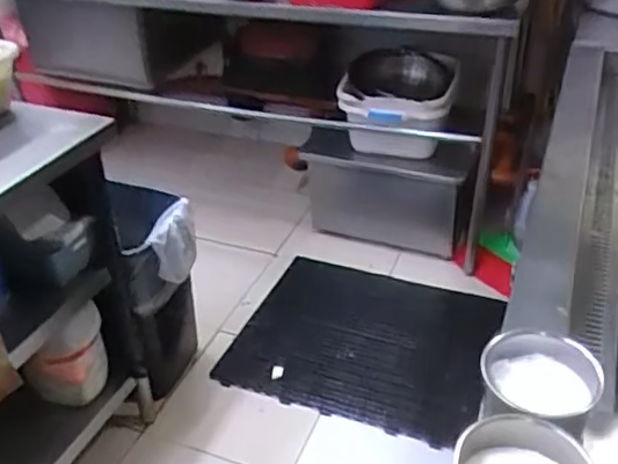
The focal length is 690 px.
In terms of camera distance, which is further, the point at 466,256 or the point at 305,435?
the point at 466,256

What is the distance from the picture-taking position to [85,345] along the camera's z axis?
142.7cm

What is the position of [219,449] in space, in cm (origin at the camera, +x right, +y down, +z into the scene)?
(-21.5, 52.4, 166.8)

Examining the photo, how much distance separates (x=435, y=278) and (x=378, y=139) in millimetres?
492

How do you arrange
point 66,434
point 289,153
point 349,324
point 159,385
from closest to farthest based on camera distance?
point 66,434, point 159,385, point 349,324, point 289,153

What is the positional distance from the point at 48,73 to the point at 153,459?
3.898ft

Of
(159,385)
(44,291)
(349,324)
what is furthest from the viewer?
(349,324)

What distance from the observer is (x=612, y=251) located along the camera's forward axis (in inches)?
42.96

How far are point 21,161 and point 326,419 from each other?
0.97m

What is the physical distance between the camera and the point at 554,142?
125.9 centimetres

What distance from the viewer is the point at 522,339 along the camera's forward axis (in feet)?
2.43

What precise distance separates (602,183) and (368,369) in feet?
2.94

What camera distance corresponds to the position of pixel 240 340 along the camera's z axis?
1.94m

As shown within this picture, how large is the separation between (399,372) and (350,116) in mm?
714

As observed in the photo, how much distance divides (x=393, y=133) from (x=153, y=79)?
702mm

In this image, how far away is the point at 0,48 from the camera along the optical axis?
1203 mm

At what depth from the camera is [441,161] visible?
1.90 meters

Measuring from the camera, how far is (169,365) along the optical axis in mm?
1715

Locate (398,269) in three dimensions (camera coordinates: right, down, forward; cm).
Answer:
(28.5, 12.0, 219.1)

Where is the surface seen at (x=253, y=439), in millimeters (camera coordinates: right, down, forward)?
(-134, 501, 1673)

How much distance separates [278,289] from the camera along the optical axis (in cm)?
200.9

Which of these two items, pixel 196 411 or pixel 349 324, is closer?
pixel 196 411

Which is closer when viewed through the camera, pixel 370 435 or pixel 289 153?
pixel 370 435
